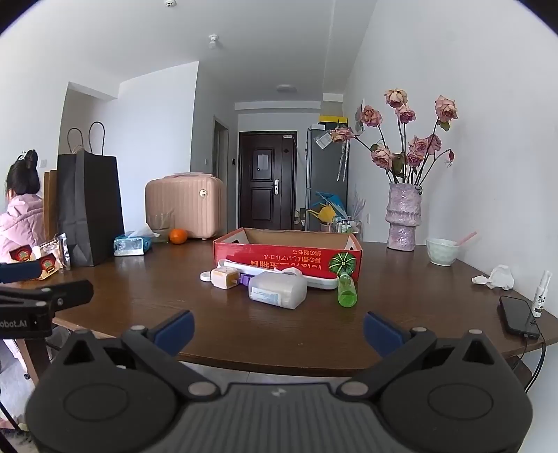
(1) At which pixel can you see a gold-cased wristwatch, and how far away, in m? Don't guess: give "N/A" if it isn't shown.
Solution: N/A
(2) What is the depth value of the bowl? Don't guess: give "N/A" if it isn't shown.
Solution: It's roughly 0.654 meters from the lens.
